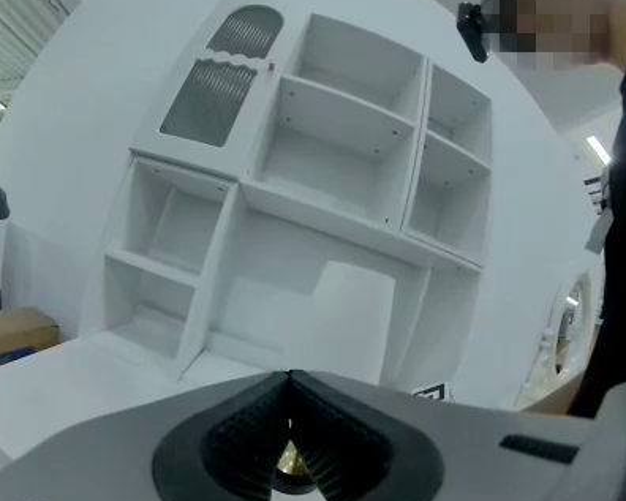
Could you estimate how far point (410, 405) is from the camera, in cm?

It's 7.5 centimetres away.

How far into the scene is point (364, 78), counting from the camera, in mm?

Depth: 818 millimetres.

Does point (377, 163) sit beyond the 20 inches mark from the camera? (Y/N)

Y

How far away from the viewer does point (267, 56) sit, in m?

I'd say 0.549 metres.

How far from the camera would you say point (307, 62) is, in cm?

It's roughly 80.6 centimetres from the lens.

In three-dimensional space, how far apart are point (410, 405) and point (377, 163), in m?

I'd say 0.891 metres.

